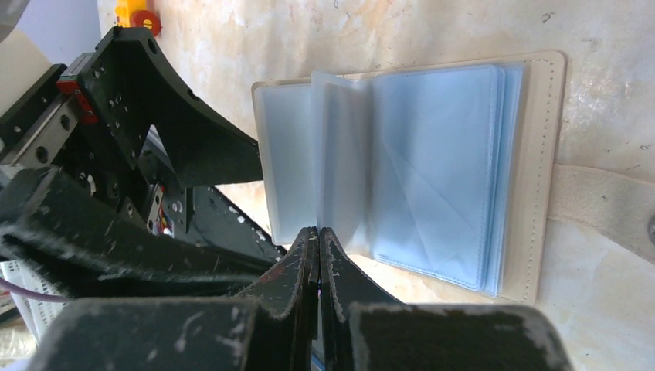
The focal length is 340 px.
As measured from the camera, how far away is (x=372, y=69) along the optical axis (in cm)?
17.7

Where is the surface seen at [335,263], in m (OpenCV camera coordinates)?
(0.002, 0.022, 0.099)

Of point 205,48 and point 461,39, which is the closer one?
point 461,39

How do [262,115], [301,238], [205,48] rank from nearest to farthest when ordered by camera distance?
[301,238], [262,115], [205,48]

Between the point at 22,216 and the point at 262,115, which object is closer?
the point at 22,216

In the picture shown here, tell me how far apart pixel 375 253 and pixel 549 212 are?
0.094 meters

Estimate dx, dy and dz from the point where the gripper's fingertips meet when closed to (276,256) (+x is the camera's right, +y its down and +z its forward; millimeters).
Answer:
(-38, 37, 128)

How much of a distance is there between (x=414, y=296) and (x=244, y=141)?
135 millimetres

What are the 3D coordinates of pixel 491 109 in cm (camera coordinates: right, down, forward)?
(6.8, -3.3, 13.8)

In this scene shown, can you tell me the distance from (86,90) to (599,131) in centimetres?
19.7

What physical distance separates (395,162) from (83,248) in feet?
0.445

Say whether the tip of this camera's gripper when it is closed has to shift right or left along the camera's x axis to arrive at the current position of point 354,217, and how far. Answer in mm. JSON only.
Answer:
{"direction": "right", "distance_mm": 19}

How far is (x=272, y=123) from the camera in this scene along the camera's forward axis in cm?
20.5

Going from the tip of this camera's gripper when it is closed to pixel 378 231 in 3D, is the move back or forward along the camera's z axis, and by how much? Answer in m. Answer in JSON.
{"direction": "forward", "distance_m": 0.042}

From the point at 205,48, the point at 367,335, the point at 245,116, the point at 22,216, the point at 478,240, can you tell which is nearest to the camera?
the point at 367,335

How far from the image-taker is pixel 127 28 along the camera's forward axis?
0.552 ft

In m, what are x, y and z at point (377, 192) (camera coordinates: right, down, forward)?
(0.027, 0.003, 0.186)

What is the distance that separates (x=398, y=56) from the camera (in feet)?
0.541

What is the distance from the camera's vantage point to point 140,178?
0.628ft

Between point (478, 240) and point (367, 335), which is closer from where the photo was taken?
point (367, 335)

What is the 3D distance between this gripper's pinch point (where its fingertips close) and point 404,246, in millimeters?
58

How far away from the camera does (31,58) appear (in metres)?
0.128

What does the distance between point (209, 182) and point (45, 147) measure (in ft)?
0.360

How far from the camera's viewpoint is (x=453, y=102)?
0.486ft

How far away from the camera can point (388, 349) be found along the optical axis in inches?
1.20

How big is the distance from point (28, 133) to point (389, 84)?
150mm

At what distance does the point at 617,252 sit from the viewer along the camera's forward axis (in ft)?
0.386
